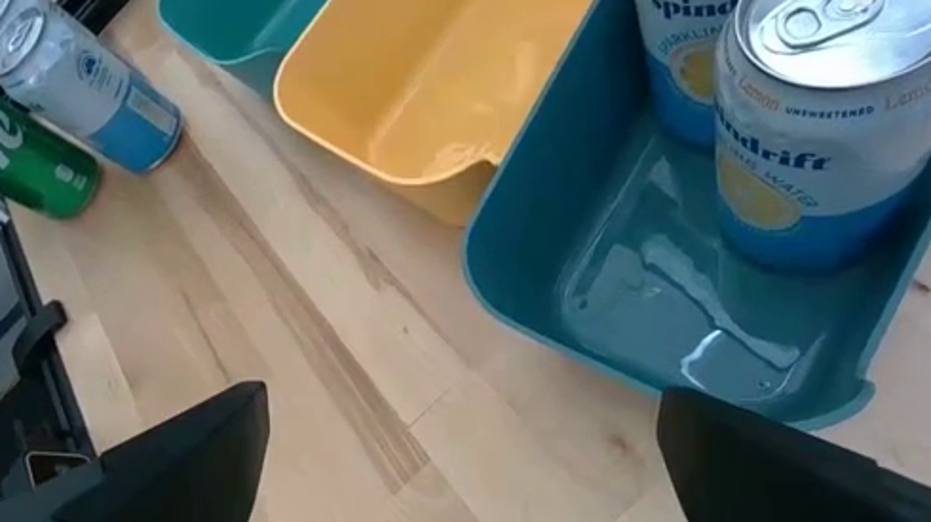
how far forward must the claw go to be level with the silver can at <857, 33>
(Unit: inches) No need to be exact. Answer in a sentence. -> Measured along the approach axis, the fingertips are short of the silver can at <857, 33> by 3 in.
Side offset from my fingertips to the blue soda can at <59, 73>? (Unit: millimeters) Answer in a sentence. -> Measured sideways from the fingers, the position of the blue soda can at <59, 73> is 238 mm left.
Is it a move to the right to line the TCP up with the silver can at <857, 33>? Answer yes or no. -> yes
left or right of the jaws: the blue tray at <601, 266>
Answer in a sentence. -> In this image, the blue tray at <601, 266> sits on the gripper's right.
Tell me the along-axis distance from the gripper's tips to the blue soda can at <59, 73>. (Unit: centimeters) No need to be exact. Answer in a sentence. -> To be level with the blue soda can at <59, 73>, the gripper must still advance 33 cm.
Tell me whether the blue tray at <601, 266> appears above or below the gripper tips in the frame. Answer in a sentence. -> The blue tray at <601, 266> appears above the gripper tips in the frame.
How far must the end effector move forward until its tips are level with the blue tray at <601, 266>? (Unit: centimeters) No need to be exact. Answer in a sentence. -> Projected onto the approach axis, the distance from the fingertips to the blue tray at <601, 266> comes to 19 cm.
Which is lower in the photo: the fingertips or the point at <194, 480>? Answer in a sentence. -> The point at <194, 480> is lower in the photo.
